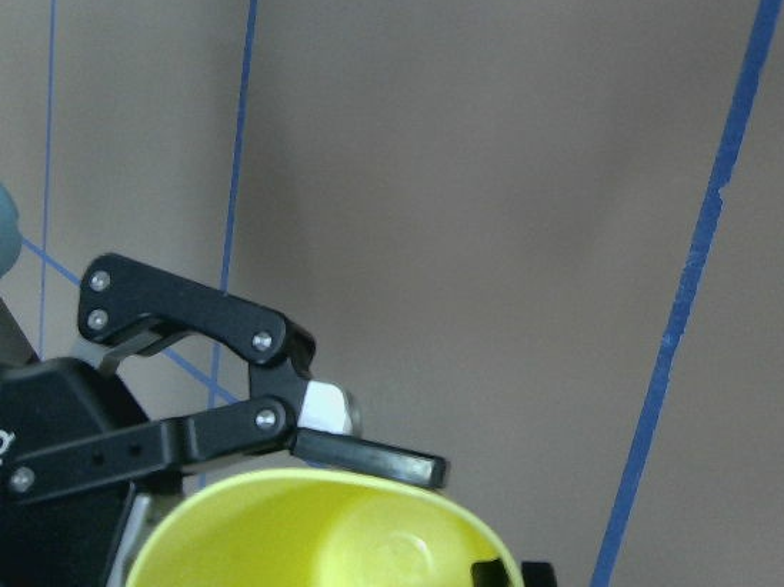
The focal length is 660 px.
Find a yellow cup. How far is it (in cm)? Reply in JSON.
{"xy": [290, 526], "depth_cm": 19.0}
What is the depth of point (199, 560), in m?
0.169
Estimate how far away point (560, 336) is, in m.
0.390
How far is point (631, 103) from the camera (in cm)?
35.1
